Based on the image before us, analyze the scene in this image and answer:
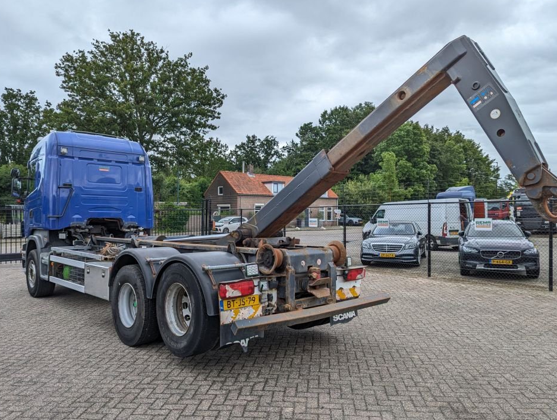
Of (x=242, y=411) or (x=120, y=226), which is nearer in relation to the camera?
(x=242, y=411)

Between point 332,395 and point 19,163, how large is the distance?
230 feet

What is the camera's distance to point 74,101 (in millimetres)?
23463

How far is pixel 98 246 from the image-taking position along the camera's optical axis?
23.4 ft

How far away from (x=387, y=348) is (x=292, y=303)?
1.47m

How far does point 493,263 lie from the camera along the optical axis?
971cm

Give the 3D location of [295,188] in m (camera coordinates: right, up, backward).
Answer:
(0.21, 0.27, -4.95)

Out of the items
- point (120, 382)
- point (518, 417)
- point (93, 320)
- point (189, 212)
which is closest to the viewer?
point (518, 417)

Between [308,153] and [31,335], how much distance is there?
218 feet

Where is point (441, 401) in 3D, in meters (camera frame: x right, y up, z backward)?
(1.42, -1.66, -3.43)

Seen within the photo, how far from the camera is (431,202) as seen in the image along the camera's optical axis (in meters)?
12.7

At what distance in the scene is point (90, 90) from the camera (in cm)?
2299

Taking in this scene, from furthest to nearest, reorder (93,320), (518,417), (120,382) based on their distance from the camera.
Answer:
(93,320), (120,382), (518,417)

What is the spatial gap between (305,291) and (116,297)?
93.9 inches

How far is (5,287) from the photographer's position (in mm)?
9092

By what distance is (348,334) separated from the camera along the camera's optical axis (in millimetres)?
5427

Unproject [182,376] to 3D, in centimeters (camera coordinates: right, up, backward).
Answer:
(-95, -166, -399)

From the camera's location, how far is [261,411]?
3270mm

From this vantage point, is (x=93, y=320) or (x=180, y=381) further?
(x=93, y=320)

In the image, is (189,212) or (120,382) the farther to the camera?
(189,212)

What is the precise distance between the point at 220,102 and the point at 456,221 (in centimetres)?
1650

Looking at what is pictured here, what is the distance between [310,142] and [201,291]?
70385 millimetres

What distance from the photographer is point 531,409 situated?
129 inches
